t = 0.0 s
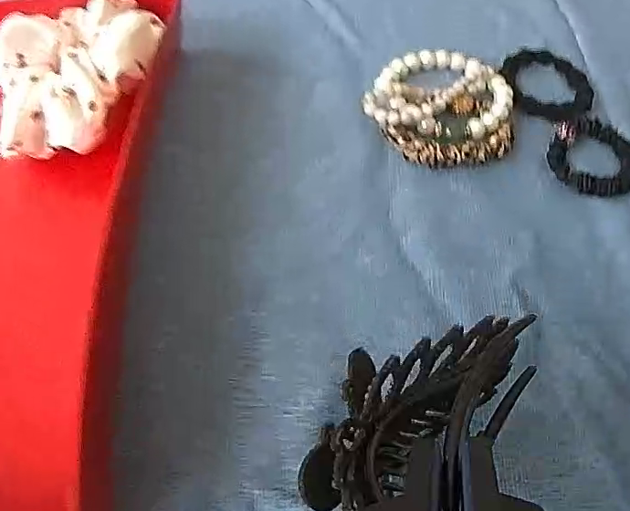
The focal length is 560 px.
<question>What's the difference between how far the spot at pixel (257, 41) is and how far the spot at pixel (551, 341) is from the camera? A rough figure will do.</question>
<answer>8 centimetres</answer>
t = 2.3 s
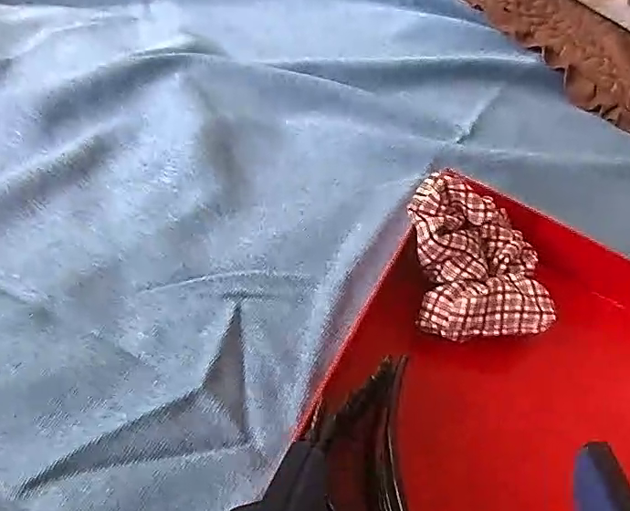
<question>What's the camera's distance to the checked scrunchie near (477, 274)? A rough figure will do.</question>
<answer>27 centimetres</answer>
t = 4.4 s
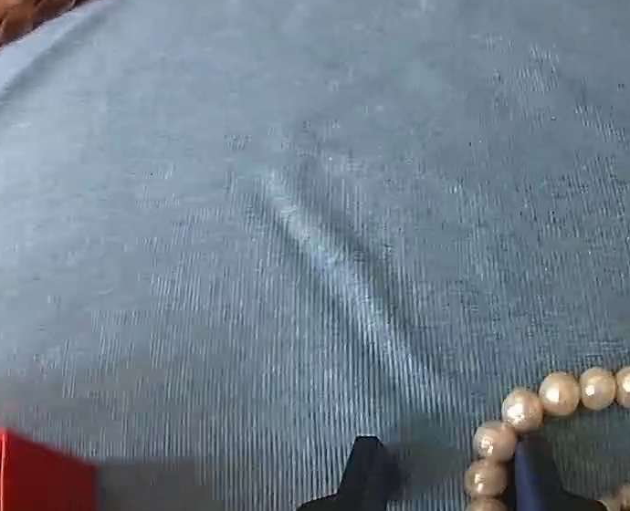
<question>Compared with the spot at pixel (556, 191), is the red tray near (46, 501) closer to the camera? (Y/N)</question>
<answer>Y</answer>
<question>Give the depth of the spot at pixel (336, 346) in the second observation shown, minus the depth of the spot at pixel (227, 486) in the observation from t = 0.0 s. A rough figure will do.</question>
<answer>11 centimetres</answer>
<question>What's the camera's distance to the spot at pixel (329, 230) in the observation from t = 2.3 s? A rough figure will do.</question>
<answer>31 centimetres</answer>
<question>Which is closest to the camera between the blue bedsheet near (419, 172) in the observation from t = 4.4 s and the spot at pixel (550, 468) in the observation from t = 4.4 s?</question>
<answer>The spot at pixel (550, 468) in the observation from t = 4.4 s</answer>
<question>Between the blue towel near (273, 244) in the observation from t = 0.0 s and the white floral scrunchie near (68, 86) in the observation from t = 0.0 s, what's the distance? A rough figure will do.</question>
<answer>11 centimetres</answer>
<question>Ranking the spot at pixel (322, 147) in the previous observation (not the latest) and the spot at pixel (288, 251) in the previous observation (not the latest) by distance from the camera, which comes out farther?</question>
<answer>The spot at pixel (322, 147) in the previous observation (not the latest)</answer>
